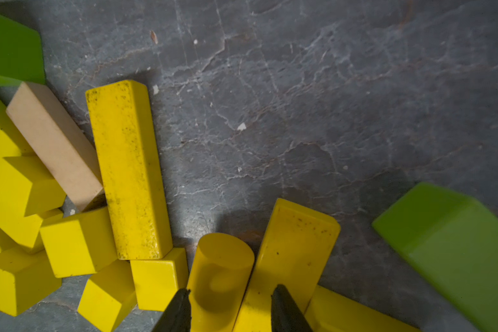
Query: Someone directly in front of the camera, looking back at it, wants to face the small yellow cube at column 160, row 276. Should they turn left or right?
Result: right
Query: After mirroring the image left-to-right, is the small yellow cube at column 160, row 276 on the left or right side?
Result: right
